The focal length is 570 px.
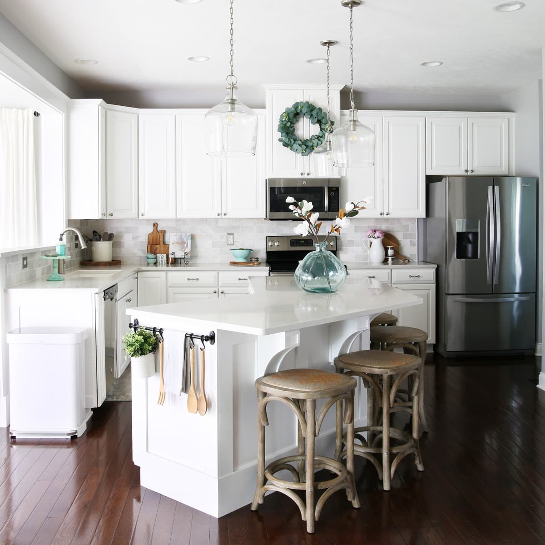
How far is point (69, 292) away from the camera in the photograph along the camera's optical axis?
371cm

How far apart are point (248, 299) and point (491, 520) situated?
1569 mm

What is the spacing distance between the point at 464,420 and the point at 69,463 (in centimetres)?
244

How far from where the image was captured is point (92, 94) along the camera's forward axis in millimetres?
5910

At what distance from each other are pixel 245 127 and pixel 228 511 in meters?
1.76

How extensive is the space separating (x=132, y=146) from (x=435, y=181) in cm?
320

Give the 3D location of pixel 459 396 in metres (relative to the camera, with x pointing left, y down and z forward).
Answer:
(-1.40, 0.93, 4.29)

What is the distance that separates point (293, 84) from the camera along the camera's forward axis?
18.2 ft

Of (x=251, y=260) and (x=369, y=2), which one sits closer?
(x=369, y=2)

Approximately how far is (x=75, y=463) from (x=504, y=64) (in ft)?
15.1

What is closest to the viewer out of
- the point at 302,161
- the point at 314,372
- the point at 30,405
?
the point at 314,372

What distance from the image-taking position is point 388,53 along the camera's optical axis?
4.64 metres

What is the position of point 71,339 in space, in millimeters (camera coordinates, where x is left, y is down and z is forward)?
(1219, 405, 3461)

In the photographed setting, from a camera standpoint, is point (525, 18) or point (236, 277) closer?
point (525, 18)

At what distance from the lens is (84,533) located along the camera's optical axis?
2361 millimetres

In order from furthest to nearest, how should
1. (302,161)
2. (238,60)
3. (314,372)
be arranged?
(302,161)
(238,60)
(314,372)

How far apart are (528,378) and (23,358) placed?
3.94m

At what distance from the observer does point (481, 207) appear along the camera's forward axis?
5.50 meters

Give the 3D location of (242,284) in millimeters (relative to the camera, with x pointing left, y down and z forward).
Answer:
(289, 113, 5566)

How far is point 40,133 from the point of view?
503 cm

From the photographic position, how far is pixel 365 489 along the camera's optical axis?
2.78 m

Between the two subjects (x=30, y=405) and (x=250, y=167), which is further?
(x=250, y=167)

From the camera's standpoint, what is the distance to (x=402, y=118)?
5801 millimetres
